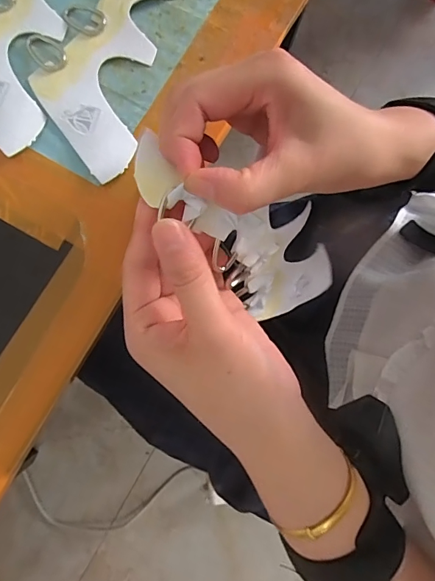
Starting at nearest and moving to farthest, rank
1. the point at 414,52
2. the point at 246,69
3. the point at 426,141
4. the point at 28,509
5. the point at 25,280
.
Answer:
the point at 246,69, the point at 426,141, the point at 25,280, the point at 28,509, the point at 414,52

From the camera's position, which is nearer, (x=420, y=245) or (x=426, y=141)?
(x=426, y=141)

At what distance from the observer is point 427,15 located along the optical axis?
3.669 ft

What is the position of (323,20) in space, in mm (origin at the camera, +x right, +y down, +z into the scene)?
(286, -726, 1081)

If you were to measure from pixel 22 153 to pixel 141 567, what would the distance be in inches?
37.94

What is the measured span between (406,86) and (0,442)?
49.99 inches

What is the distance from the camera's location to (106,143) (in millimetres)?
273

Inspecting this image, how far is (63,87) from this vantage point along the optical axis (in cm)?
27.4

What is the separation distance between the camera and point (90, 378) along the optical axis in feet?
1.496

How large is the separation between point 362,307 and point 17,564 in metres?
0.950

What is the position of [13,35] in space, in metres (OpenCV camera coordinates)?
(-0.143, -0.180, 0.273)

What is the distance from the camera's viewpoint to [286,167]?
190 mm

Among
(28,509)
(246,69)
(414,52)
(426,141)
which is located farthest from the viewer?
(414,52)

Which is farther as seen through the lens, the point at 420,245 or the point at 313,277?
the point at 420,245

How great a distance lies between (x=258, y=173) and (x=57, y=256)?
151 mm

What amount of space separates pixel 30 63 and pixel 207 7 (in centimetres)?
13.4

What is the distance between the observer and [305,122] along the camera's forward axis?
0.191 meters

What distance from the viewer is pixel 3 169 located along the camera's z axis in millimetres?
272

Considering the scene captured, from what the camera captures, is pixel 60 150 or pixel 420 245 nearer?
pixel 60 150

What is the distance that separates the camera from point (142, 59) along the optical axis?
0.922 feet

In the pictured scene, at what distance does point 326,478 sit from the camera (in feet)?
0.769

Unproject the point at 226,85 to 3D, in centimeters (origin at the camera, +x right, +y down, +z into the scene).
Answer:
(0.4, -9.3, 18.2)

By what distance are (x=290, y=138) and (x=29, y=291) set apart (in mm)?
187
